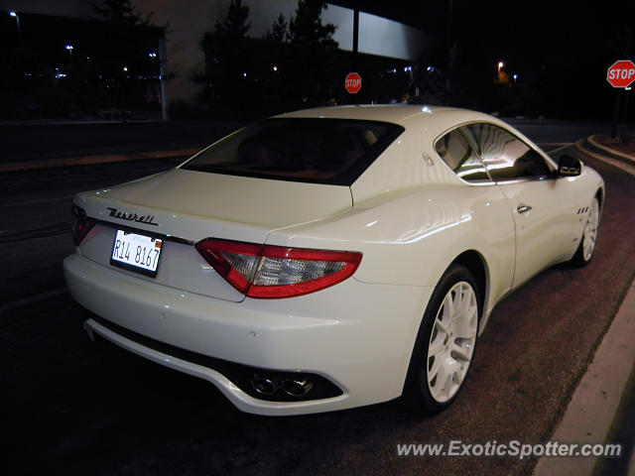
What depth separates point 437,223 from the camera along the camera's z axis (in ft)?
8.52

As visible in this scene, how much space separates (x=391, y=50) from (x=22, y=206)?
124ft

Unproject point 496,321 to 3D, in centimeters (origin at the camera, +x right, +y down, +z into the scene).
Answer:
(126, 59, 395)

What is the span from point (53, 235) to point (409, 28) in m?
43.1

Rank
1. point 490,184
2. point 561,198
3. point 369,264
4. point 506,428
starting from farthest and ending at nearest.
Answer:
point 561,198 > point 490,184 > point 506,428 > point 369,264

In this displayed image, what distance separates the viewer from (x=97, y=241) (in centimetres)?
268

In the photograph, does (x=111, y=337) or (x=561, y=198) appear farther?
(x=561, y=198)

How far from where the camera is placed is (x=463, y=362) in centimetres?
296

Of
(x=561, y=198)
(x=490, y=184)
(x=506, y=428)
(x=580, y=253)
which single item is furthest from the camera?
(x=580, y=253)

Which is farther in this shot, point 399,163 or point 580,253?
point 580,253

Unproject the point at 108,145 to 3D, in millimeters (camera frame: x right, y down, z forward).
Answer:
(-5931, -2634, 15961)

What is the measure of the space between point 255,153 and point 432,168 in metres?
1.11

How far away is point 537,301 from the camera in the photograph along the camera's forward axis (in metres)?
4.33

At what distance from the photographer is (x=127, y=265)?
8.20ft

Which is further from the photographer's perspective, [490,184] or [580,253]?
[580,253]

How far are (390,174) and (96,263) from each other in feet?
4.85

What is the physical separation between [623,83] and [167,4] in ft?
60.8

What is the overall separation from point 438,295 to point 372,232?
50 cm

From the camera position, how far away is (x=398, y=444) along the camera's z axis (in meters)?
2.56

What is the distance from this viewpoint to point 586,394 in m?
2.97

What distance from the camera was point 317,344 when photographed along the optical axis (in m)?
2.15

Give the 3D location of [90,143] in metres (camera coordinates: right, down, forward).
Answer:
(-6.47, -2.70, 16.03)

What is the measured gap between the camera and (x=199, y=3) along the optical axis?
2538 cm
